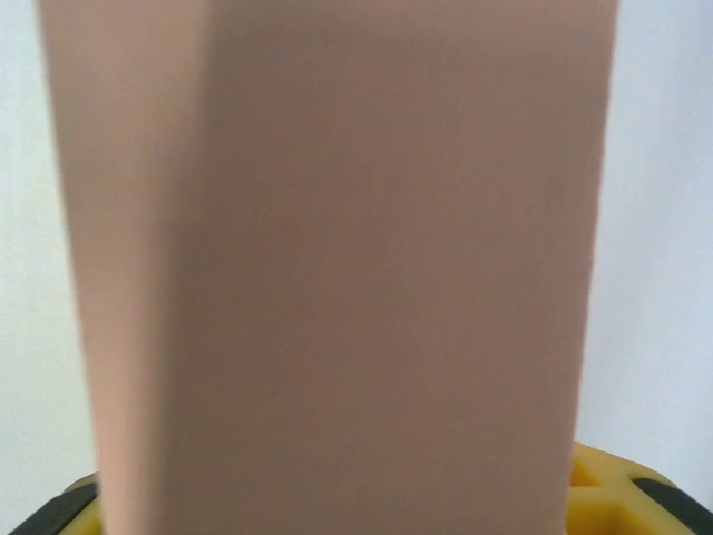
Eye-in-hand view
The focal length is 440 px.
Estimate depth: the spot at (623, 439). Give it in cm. The spot at (623, 439) sits about 25.8 cm away.
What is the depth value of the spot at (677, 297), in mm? Looks like 245 mm.
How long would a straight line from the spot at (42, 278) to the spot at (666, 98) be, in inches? approx 9.9 in
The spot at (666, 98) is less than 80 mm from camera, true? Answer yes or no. No.
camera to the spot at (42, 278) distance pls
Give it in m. Estimated at 0.108 m.
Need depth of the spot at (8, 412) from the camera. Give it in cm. Somewhere near 11.2 cm.
